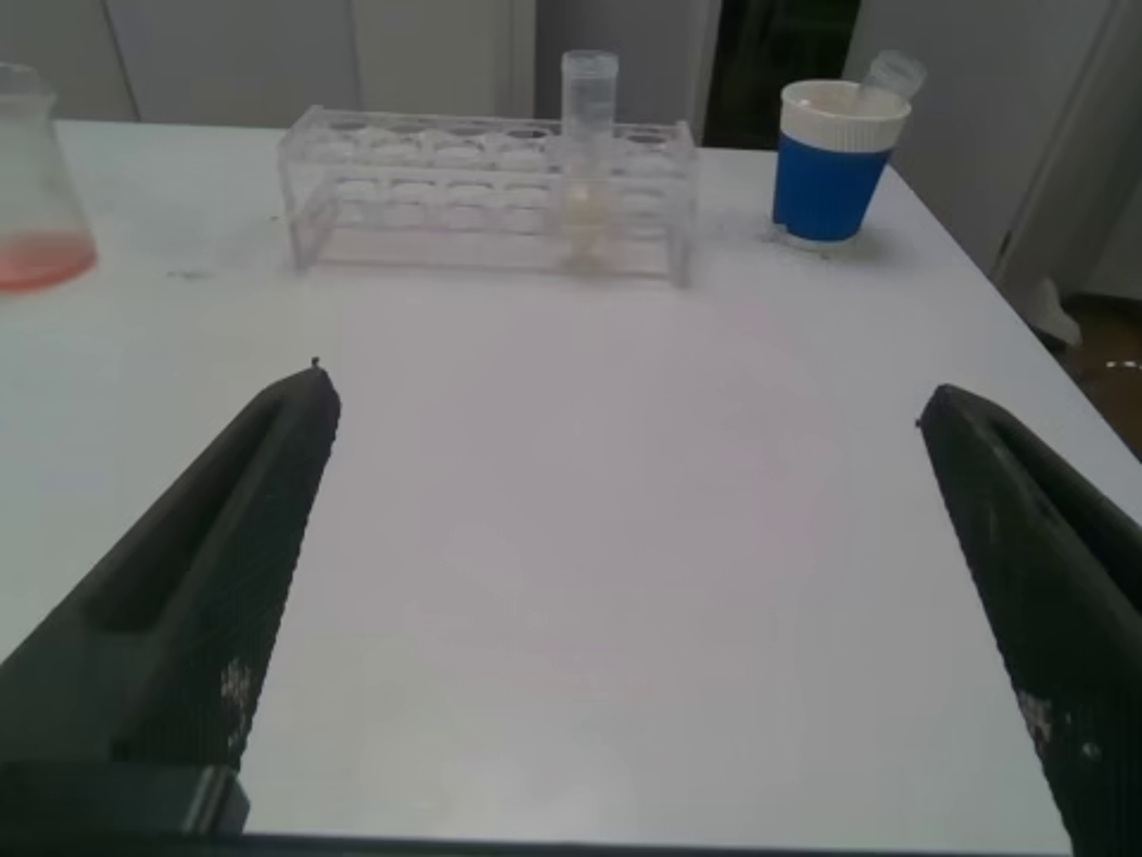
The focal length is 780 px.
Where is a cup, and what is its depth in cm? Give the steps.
Pixel: (843, 129)
Endpoints: (833, 244), (848, 83)
Size in the image = sqrt((848 - 833)**2 + (244 - 83)**2) = 162 px
True size ~ 10.4 cm
Depth = focal length * true size / size in the image = 780 * 10.4 / 162 = 50.1 cm
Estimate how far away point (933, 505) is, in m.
0.33
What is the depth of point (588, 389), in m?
0.38
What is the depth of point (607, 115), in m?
0.43
